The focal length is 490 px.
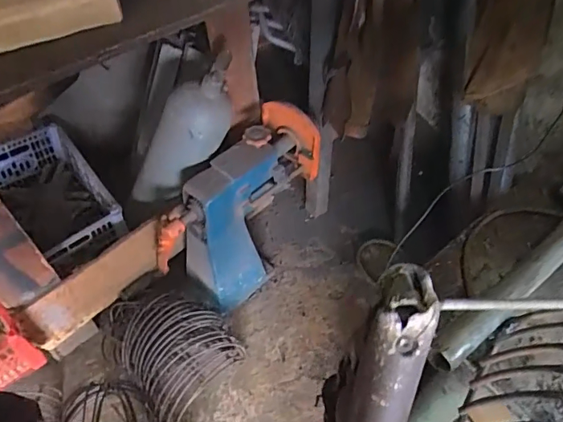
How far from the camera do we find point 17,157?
56.27 inches

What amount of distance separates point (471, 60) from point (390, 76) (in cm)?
25.5

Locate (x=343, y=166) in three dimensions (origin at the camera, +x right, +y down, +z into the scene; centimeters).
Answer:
(23.1, -16.7, 182.3)

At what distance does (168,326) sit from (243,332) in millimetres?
234

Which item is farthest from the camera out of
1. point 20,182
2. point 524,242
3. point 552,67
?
point 20,182

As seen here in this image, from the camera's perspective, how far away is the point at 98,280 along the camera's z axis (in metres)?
1.22

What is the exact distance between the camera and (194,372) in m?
1.15

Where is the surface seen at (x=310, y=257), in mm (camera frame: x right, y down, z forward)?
(90, 144, 1523)

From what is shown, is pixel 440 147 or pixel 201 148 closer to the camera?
pixel 201 148

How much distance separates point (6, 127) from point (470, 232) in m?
1.66

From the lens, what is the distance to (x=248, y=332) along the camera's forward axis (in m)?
1.34

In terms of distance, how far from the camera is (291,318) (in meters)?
1.38

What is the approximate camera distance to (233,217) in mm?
1231

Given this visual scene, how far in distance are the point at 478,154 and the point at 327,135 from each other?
0.42 meters

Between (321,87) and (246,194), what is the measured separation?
1.150 feet

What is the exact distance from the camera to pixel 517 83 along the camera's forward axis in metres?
1.19

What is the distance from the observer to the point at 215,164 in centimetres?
117.6

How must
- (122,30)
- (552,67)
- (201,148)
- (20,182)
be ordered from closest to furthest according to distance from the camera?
1. (122,30)
2. (201,148)
3. (552,67)
4. (20,182)

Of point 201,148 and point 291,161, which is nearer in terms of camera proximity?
point 201,148

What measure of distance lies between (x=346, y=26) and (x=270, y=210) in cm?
71.4

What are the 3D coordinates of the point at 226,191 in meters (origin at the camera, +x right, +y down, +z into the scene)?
(-0.130, -0.046, 1.142)

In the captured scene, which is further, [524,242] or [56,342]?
[56,342]

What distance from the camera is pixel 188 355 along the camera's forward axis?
116.0 cm
